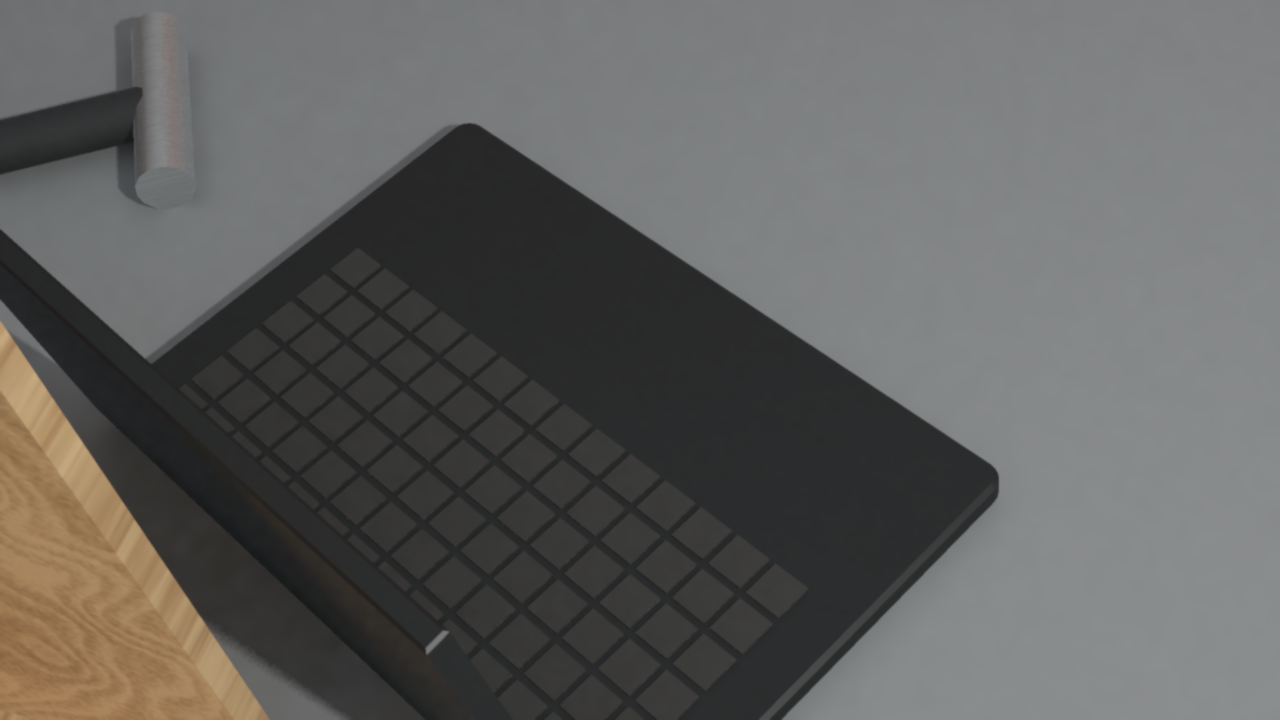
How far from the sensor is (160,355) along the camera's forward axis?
2.563 ft

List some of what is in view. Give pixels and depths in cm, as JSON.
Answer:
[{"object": "hammer", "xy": [123, 119], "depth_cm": 84.8}]

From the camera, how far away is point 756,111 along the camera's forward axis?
32.25 inches

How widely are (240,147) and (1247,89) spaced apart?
0.459 meters

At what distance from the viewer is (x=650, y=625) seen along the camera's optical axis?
65.0 centimetres

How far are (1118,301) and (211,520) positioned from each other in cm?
37.4

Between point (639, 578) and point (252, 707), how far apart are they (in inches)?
5.77

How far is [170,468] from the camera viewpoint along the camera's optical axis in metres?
0.676

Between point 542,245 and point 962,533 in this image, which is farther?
point 542,245

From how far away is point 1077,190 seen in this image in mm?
763

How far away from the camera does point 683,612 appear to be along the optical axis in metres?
0.652

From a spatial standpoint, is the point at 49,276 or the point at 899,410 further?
the point at 899,410

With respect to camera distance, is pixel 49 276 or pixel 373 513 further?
pixel 373 513

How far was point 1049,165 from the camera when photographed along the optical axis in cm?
77.4

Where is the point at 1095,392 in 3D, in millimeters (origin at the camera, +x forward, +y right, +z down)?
(699, 177, 13)

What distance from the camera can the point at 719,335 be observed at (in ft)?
2.388

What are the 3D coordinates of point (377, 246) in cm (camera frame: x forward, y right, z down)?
(78.5, -11.4, -4.9)

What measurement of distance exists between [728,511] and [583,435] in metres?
0.069
